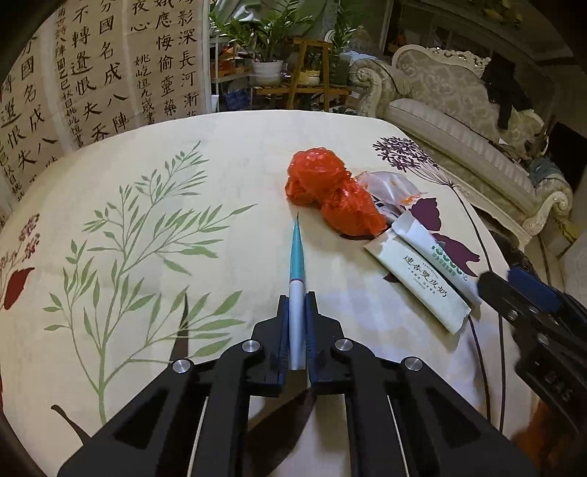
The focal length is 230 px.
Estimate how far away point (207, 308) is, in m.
0.122
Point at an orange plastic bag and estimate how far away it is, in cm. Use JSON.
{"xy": [318, 178], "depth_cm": 14.7}
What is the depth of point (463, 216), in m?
0.199
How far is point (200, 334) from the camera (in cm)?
11.2
